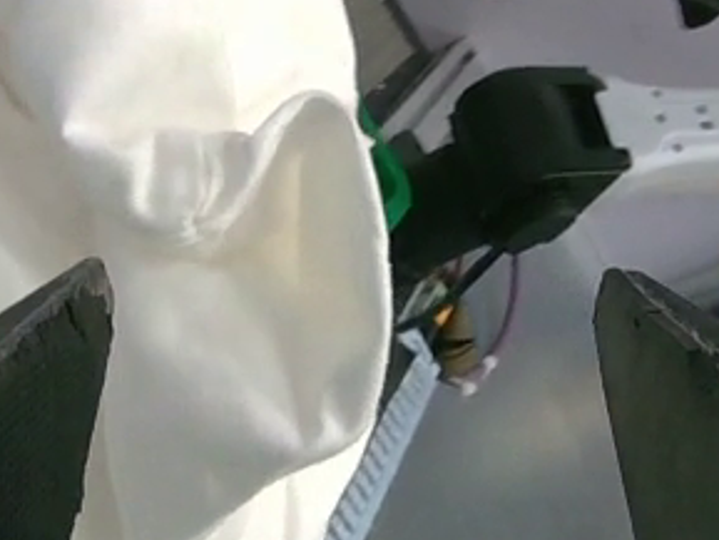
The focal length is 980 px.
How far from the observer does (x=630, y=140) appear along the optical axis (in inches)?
19.78

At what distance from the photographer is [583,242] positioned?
2.892 ft

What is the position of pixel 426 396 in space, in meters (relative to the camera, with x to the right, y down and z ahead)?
(0.039, 0.071, 0.567)

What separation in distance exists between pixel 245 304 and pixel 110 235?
0.098 feet

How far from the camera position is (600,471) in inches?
28.40

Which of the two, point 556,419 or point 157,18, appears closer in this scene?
point 157,18

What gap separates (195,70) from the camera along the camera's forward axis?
0.20 metres

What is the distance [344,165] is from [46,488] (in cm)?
8.0

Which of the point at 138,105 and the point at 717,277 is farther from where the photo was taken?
the point at 717,277

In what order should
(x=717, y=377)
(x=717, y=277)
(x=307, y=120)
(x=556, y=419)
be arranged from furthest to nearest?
(x=717, y=277), (x=556, y=419), (x=307, y=120), (x=717, y=377)

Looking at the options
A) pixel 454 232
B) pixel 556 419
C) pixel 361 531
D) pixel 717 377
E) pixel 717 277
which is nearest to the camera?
pixel 717 377

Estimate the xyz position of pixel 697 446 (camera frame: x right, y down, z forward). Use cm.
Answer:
(3.7, 1.9, 10.7)

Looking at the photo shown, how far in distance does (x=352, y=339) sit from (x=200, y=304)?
0.098 feet

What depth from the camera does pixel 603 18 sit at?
79.5 centimetres

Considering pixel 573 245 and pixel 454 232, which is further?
pixel 573 245

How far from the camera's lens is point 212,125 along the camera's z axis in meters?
0.20

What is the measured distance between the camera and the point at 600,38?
2.639ft

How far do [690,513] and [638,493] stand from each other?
0.02 meters

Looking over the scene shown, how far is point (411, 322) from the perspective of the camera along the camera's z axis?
580 mm

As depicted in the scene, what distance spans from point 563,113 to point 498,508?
239 mm

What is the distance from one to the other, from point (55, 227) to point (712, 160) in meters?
0.42

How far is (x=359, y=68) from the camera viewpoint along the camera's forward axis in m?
0.66

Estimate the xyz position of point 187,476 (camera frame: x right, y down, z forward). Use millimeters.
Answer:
(-32, 39, 190)
